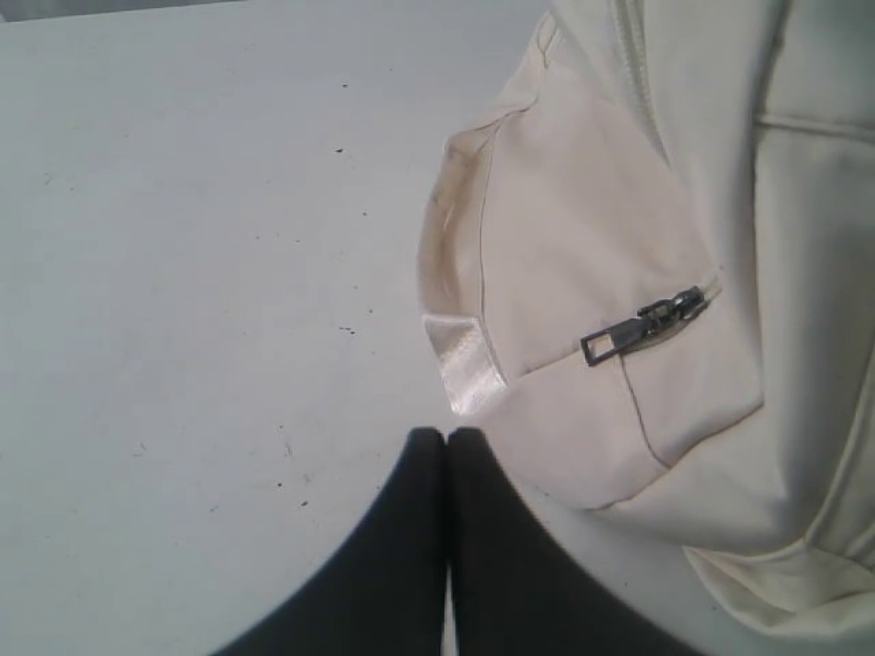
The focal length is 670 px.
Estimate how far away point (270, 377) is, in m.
0.279
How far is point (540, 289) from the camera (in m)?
0.233
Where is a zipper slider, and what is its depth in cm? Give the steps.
Pixel: (663, 315)
Endpoints: (584, 354), (705, 298)
Apparent span = √((705 - 584)² + (354 - 298)²) = 133 px
True span ≈ 3.8 cm
Depth = focal length · true span / apparent span = 670 · 3.8 / 133 = 19.1 cm
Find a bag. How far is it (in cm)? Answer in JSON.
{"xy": [648, 246], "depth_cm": 21.5}
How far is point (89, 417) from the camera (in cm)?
27.2
